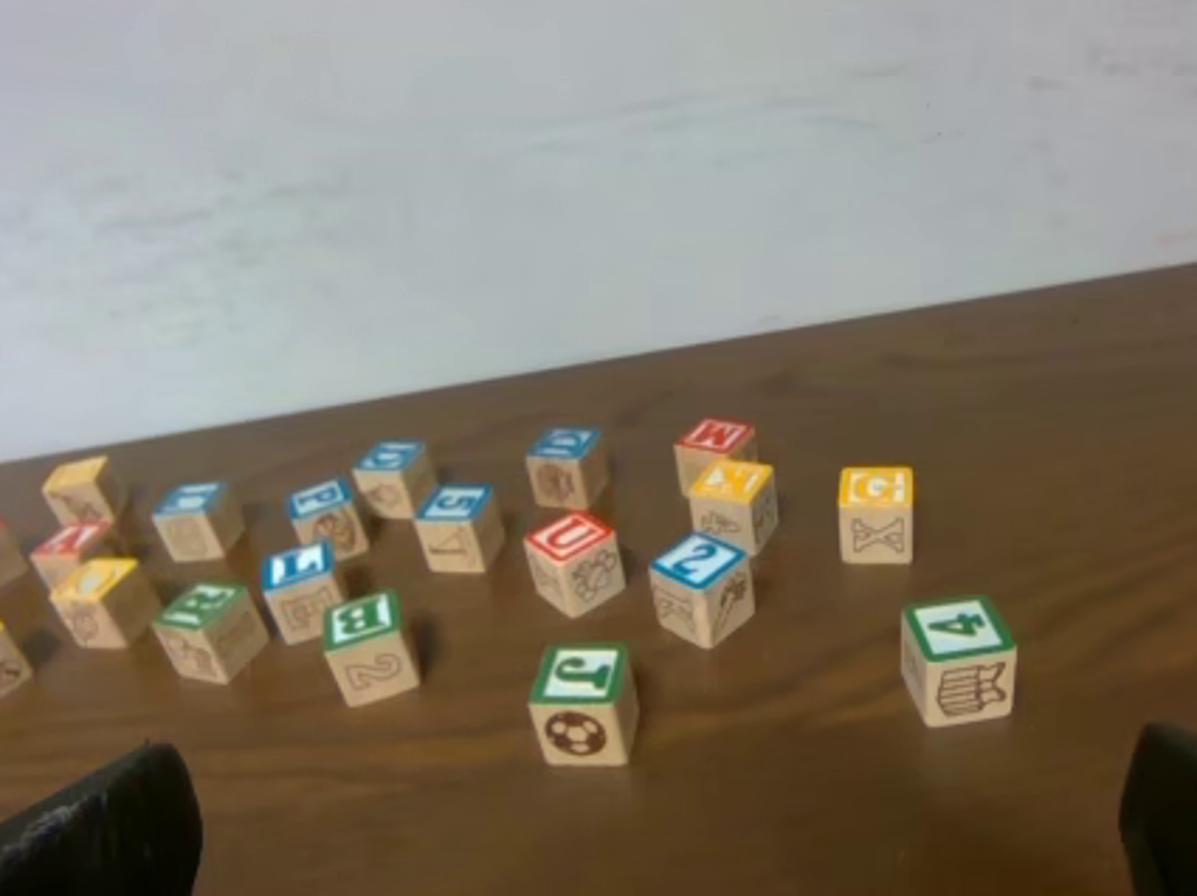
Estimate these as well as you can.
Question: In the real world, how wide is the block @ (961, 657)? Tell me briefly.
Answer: The breadth of the block @ (961, 657) is about 39 millimetres.

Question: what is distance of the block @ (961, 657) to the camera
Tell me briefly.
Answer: The block @ (961, 657) sits 297 millimetres from the camera.

